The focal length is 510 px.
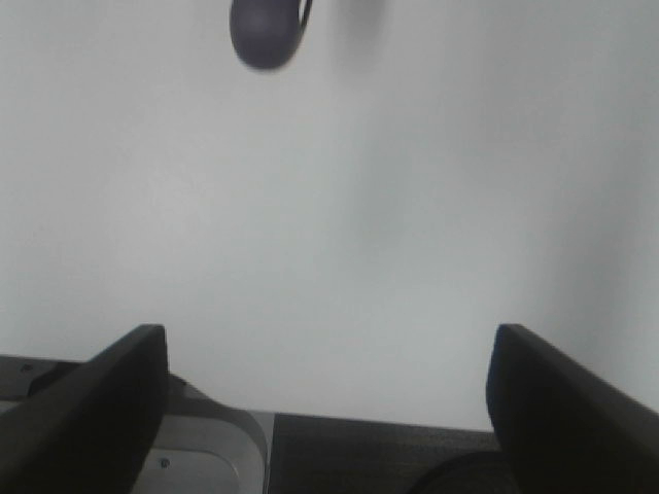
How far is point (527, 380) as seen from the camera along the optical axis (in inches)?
4.02

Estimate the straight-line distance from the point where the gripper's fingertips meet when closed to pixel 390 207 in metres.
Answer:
0.217

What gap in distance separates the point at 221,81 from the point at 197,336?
16.3 centimetres

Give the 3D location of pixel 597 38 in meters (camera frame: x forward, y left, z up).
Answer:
(0.318, -0.164, 0.117)

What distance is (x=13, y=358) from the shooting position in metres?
0.336

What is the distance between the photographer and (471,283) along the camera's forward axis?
339 mm

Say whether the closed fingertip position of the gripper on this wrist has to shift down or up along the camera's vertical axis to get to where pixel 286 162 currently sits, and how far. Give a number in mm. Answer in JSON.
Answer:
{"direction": "up", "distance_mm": 73}

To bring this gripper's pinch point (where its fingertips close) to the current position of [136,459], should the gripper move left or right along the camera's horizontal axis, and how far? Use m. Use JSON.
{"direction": "left", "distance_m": 0.038}

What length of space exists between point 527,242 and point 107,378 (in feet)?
0.978

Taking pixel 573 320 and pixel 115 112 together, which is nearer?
pixel 115 112

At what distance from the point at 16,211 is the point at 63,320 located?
7.4 centimetres

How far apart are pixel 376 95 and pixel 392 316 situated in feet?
0.469

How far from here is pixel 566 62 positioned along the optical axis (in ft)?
1.049

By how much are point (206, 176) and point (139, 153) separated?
42mm

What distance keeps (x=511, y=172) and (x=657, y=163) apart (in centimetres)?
9.4

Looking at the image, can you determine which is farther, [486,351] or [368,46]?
[486,351]

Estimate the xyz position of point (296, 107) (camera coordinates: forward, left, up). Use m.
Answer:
(0.317, 0.021, 0.075)

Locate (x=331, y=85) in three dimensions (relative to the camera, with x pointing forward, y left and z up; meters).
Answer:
(0.316, -0.001, 0.088)

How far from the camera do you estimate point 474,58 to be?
1.040ft

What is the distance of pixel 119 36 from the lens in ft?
1.006

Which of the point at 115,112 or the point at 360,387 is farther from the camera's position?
the point at 360,387

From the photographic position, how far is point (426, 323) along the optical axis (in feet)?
1.124

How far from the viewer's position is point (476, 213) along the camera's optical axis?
0.332 metres

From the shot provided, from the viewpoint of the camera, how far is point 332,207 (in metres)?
0.328

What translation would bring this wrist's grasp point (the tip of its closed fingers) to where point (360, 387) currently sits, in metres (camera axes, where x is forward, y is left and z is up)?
(0.228, -0.021, -0.076)
